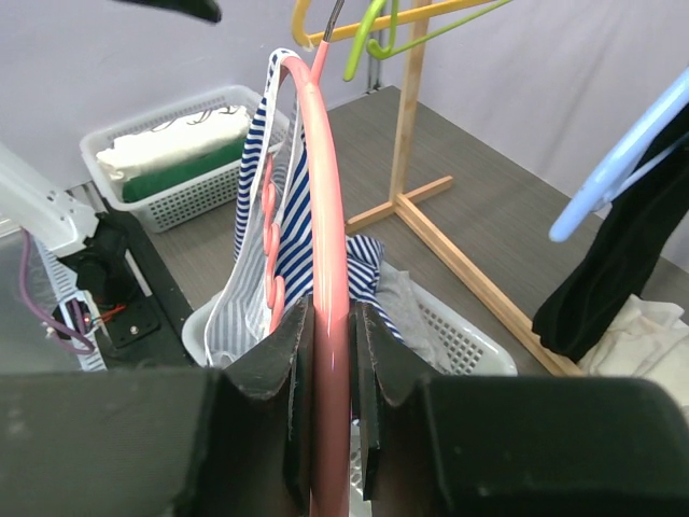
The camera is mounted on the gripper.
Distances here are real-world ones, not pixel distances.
- Kindly provide the distance between the spot at pixel 476,79 and the spot at pixel 531,262. Roughly is fine.
- 16 in.
- Going by depth from the camera, is the spot at pixel 630,77 the nearer one relative to the spot at pixel 87,121? (Y/N)
- Y.
- Tell me if the spot at pixel 648,334 is nearer to the camera than 40 in. (Y/N)
- Y.
- how far is it the spot at pixel 648,334 to the spot at pixel 585,231
Roughly is fine.
- 10 in.
